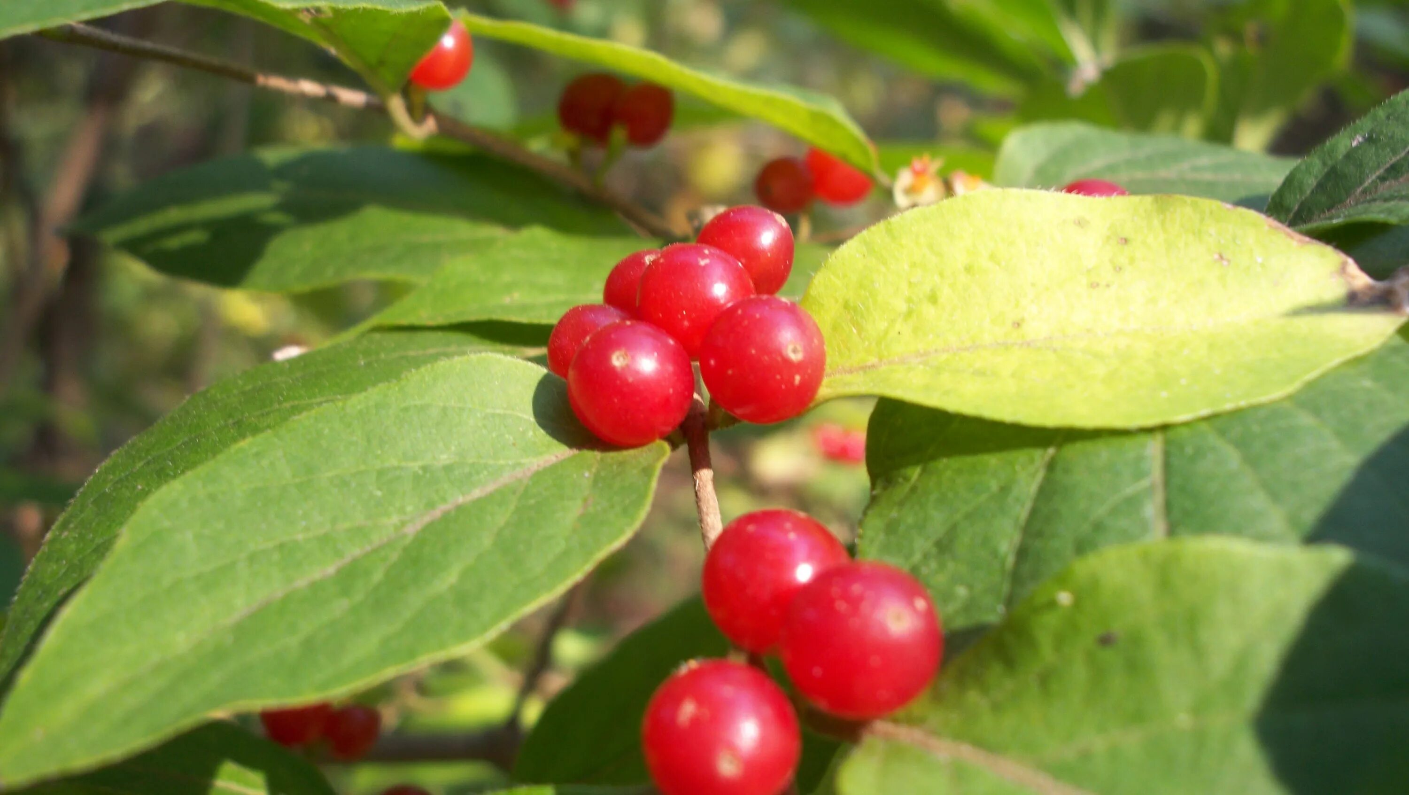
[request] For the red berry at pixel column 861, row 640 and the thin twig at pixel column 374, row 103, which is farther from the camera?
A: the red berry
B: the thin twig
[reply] B
